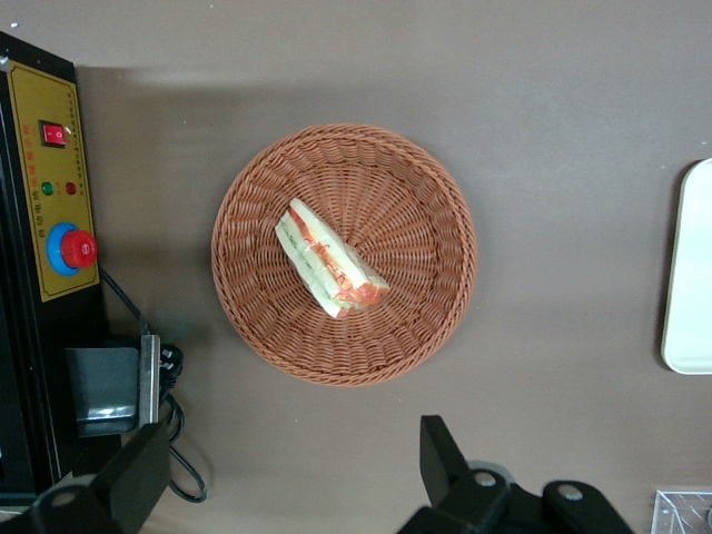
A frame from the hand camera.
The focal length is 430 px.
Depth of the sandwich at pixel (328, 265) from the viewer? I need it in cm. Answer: Around 42.5 centimetres.
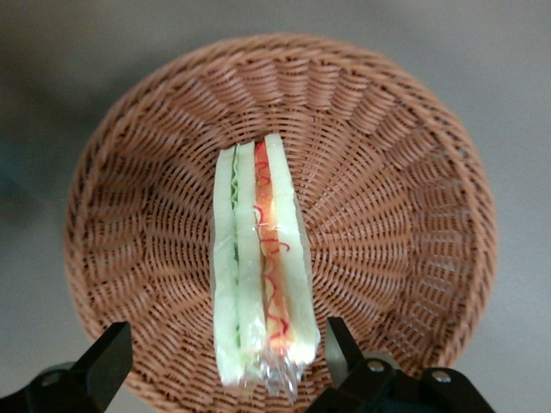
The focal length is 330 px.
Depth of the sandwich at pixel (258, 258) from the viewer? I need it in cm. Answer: Around 17.9 centimetres.
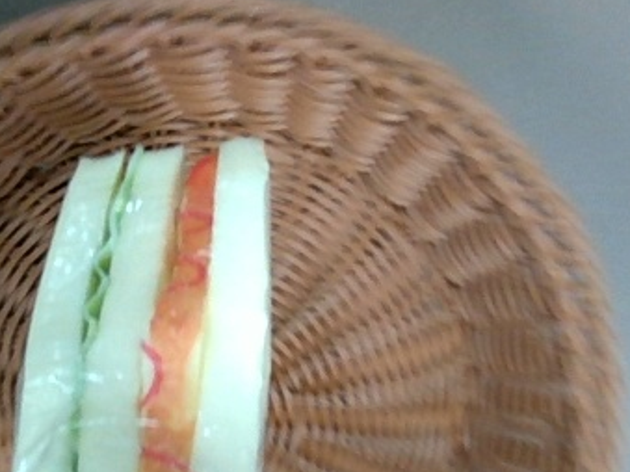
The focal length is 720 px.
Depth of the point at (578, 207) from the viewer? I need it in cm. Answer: Around 29.7 centimetres.
